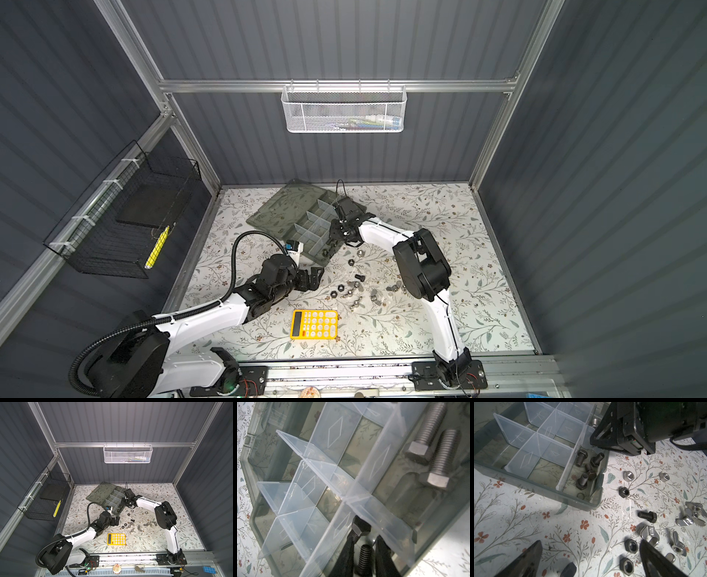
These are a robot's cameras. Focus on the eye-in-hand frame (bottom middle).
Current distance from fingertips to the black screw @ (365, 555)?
The black screw @ (365, 555) is 4.4 centimeters away.

